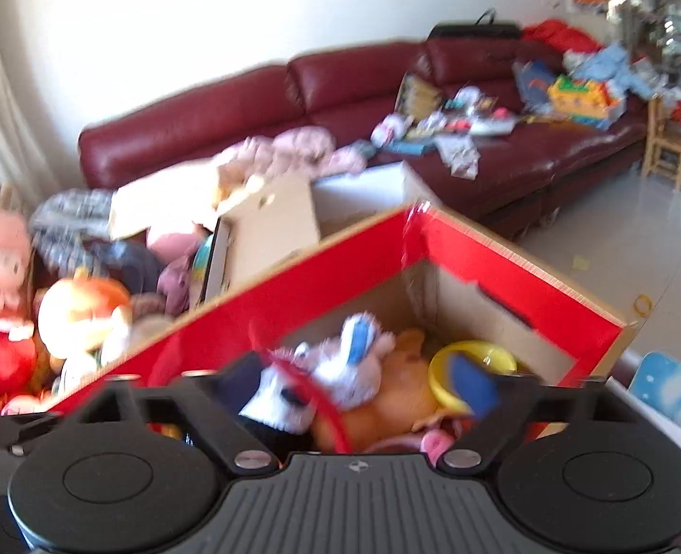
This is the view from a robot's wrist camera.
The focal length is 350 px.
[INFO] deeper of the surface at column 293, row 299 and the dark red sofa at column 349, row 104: dark red sofa at column 349, row 104
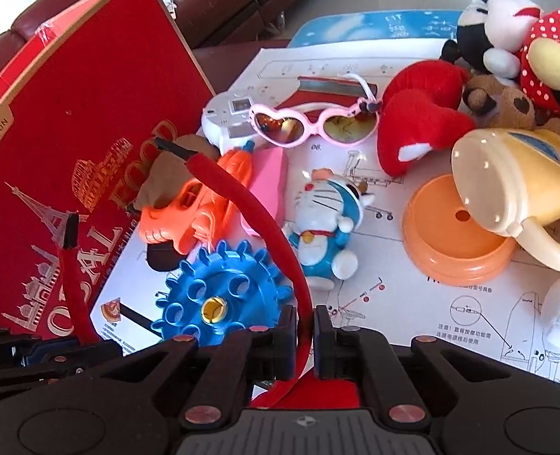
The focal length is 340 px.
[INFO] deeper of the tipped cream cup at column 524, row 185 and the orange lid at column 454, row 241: orange lid
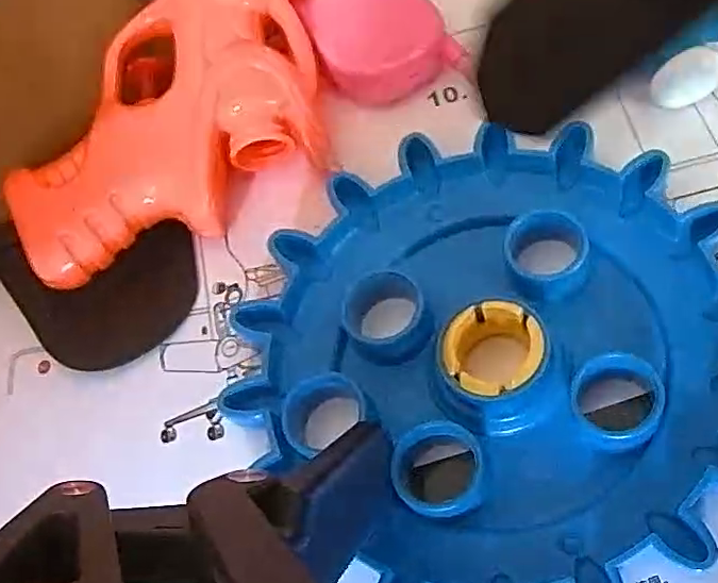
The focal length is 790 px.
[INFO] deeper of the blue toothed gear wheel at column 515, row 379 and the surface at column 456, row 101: surface at column 456, row 101
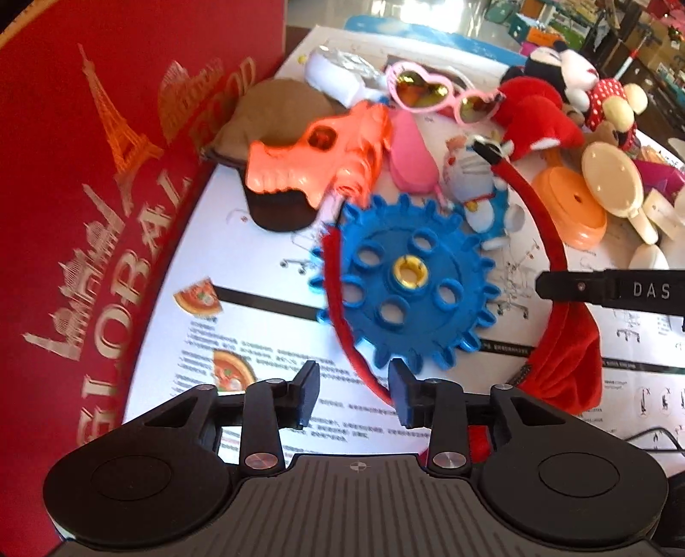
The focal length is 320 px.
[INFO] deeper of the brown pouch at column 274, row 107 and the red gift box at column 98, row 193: brown pouch
